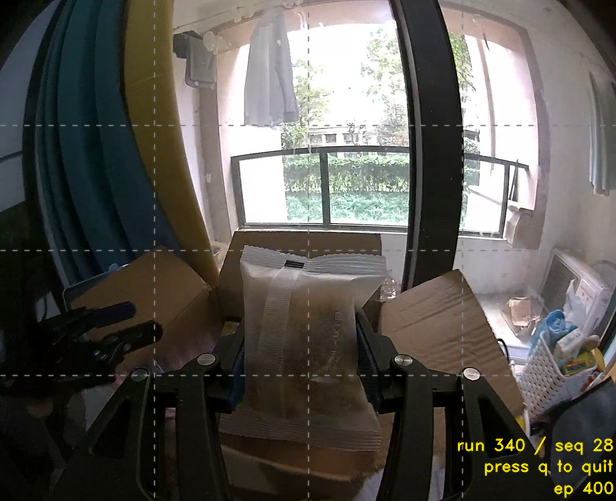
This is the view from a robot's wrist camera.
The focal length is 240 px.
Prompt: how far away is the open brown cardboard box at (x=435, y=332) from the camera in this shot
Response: 19.5 cm or so.

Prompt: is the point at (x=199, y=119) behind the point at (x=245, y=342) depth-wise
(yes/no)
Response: yes

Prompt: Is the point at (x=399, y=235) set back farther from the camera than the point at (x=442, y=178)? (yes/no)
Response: yes

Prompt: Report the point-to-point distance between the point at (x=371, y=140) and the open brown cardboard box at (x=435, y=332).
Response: About 164.9 cm apart.

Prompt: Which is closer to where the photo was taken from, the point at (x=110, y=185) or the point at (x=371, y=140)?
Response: Pretty sure it's the point at (x=110, y=185).

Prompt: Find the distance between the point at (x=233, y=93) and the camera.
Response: Maybe 154.8 cm.

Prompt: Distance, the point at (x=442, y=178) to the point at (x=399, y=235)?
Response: 147.4 cm or so.

